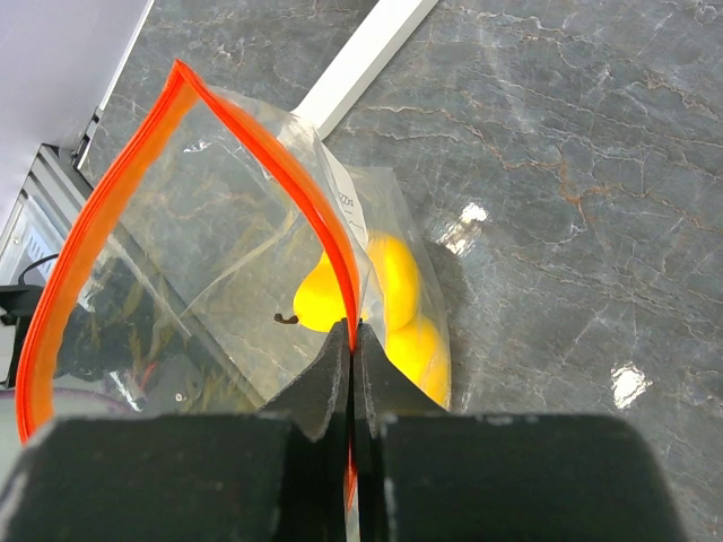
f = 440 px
A straight line from the surface at (411, 140) to the surface at (330, 304) would be 152 millimetres long.
The distance between the lens and the surface at (636, 54) is 277 millimetres.
The distance from the camera to the surface at (485, 117) is 320 millimetres.
The scene depth at the surface at (671, 358) is 269 millimetres.
From the viewpoint of this photo, the surface at (330, 304) is 278 millimetres away.
Out of the surface at (162, 211) and the surface at (411, 140), closest to the camera is the surface at (411, 140).
The real-world distance between the surface at (636, 54) and the surface at (554, 437) is approximately 329 millimetres.
